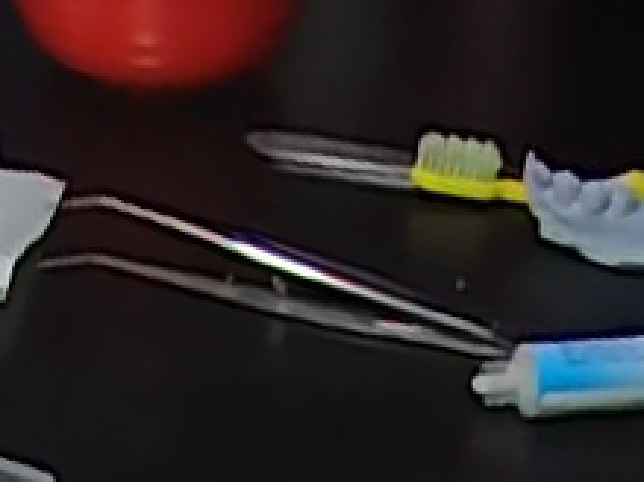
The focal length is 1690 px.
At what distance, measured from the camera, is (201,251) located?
42.2 centimetres

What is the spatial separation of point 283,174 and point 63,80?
0.077 m

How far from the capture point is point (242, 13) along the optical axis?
0.479m

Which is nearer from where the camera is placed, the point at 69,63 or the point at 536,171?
the point at 536,171

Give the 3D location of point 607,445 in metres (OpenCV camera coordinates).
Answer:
(0.065, 0.047, 0.394)

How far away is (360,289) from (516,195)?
0.078 metres

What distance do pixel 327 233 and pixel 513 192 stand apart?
5.5 centimetres

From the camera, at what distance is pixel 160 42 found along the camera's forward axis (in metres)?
0.498

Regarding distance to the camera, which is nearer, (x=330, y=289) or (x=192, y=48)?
(x=330, y=289)

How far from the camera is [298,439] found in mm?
425

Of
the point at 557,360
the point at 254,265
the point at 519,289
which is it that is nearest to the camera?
the point at 557,360

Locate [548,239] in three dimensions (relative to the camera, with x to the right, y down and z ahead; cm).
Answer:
(6.0, 0.0, 46.1)

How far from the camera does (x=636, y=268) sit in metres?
0.452

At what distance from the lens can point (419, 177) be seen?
0.481 m

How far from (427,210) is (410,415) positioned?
8.7cm

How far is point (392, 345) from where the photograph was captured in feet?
1.366

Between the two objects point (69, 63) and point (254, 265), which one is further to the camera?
point (69, 63)

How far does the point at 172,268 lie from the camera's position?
0.426 meters

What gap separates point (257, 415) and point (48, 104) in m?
0.140

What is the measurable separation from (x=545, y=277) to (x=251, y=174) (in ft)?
0.299

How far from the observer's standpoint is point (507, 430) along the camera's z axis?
394 millimetres

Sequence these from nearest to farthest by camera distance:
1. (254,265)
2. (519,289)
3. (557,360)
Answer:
(557,360)
(254,265)
(519,289)

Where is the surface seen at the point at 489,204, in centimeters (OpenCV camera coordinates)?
(4.6, -1.0, 47.5)
